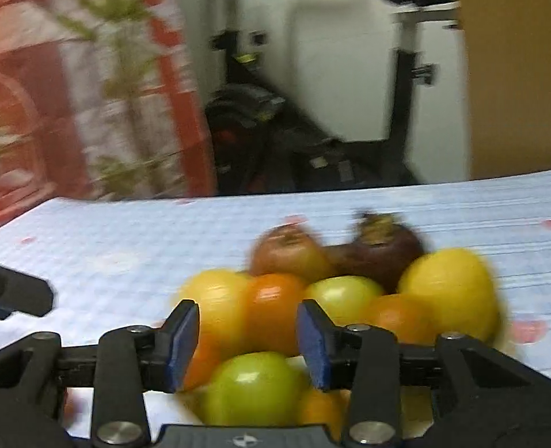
Q: Camera-wise, pixel 150,219 or the green apple located at 253,386, which is closer?
A: green apple located at 253,386
Q: Out of pixel 30,402 and pixel 201,310, which is closer in?
A: pixel 30,402
Q: How far does the camera sit from pixel 456,299? I need it in metres.
A: 0.197
Q: Say whether pixel 349,92 is located less than 3 meters from the camera that shot this.
A: Yes.
Q: Let me know the depth of pixel 103,68. I need it in metres.
A: 1.011
Q: Find the depth of pixel 109,155. I need it in metres.
A: 1.075
Q: From pixel 456,299, how far is the green apple located at 253,386? I need it in metres.
A: 0.106
